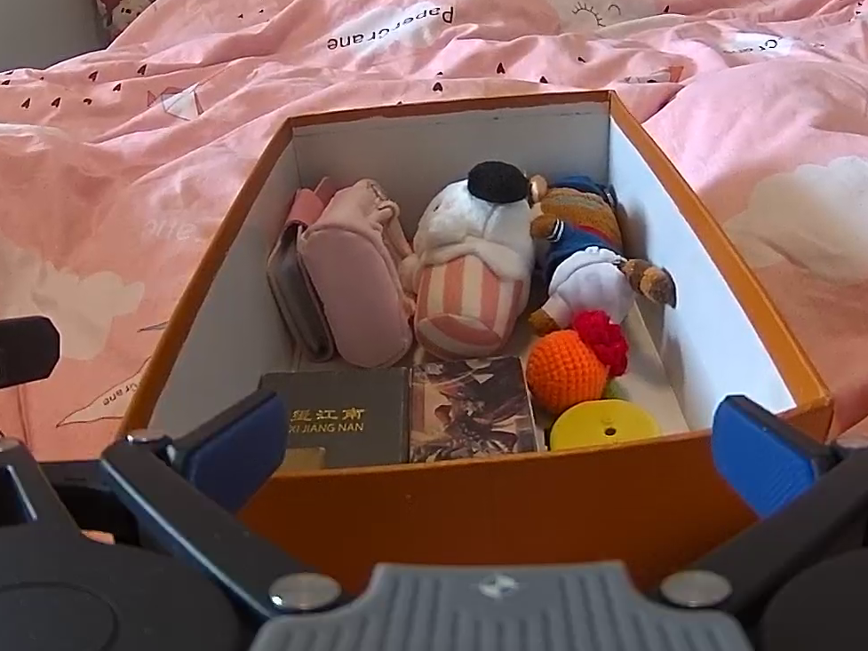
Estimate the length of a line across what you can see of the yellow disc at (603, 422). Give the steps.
Physical span: about 4.7 cm
Endpoints: (551, 428), (653, 417)
Apparent span = sqrt((653 - 551)^2 + (428 - 417)^2) = 103 px
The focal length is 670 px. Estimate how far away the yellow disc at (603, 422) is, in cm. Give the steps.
Distance = focal length * physical span / apparent span = 670 * 4.7 / 103 = 30.6 cm
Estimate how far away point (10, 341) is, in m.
0.142
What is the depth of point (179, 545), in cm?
6.2
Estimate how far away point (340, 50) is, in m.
0.805
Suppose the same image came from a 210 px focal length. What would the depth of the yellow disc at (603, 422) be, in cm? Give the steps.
Distance = focal length * physical span / apparent span = 210 * 4.7 / 103 = 9.6 cm
